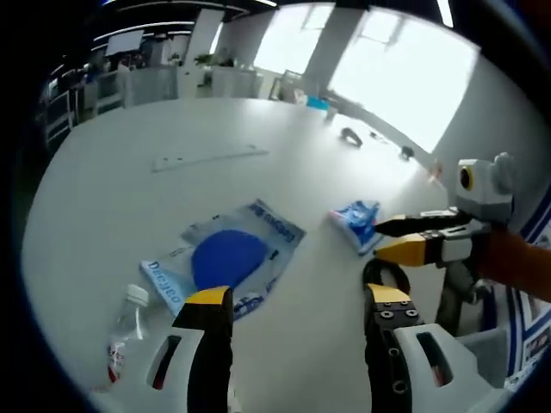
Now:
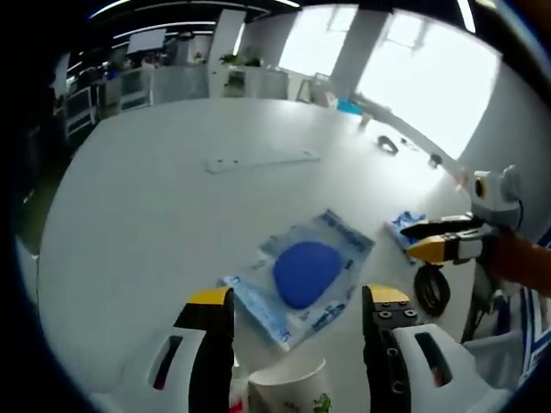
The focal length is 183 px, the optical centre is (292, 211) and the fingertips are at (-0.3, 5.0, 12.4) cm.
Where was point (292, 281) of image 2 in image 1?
[208, 269]
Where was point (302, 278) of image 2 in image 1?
[218, 266]
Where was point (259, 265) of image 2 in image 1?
[177, 252]
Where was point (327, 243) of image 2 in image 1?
[252, 232]
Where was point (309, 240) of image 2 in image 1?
[231, 229]
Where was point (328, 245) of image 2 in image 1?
[253, 235]
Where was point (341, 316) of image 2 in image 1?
[259, 309]
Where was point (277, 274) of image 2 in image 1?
[195, 261]
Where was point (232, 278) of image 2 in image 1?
[151, 264]
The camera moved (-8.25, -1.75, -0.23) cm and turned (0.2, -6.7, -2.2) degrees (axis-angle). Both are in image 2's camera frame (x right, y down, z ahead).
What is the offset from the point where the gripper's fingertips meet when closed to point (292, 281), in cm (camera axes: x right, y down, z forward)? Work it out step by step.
Same point in image 1: (208, 269)
Lens distortion: too large to triangulate
Depth by eye ≈ 21.0 cm
Right of the camera ≈ 0.0 cm
Down from the camera ≈ 8.5 cm
From the fingertips = (right, down, depth) - fingertips = (0.0, 8.5, 21.0) - (-0.3, 5.0, 12.4) = (0.3, 3.5, 8.6) cm
Between the fingers? no
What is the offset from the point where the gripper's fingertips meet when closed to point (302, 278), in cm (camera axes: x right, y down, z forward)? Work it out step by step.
Same point in image 1: (218, 266)
Lens distortion: too large to triangulate
Depth by eye ≈ 21.7 cm
Right of the camera ≈ 1.3 cm
Down from the camera ≈ 8.3 cm
From the fingertips = (right, down, depth) - fingertips = (1.3, 8.3, 21.7) - (-0.3, 5.0, 12.4) = (1.6, 3.3, 9.3) cm
Between the fingers? no
